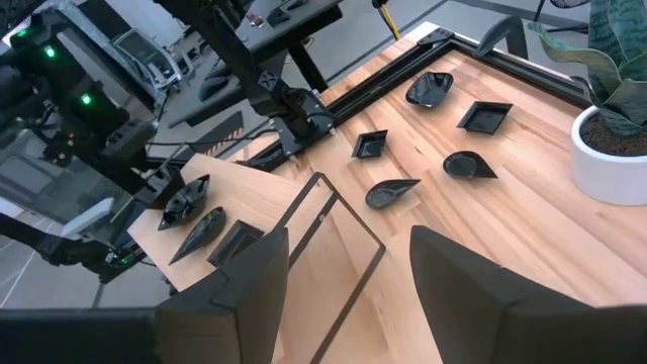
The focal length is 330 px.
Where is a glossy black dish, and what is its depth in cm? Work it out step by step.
Location: (185, 206)
Endpoints: (161, 230), (208, 183)
Size in pixels = √((208 - 161)² + (230 - 183)²) = 66 px
Actual size ≈ 10.0 cm
Distance = focal length × actual size / size in pixels = 330 × 10.0 / 66 = 50.0 cm
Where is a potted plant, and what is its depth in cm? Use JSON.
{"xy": [608, 130], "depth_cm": 33.8}
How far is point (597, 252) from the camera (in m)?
0.336
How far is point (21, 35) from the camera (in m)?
0.352
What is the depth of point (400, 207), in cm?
50.2
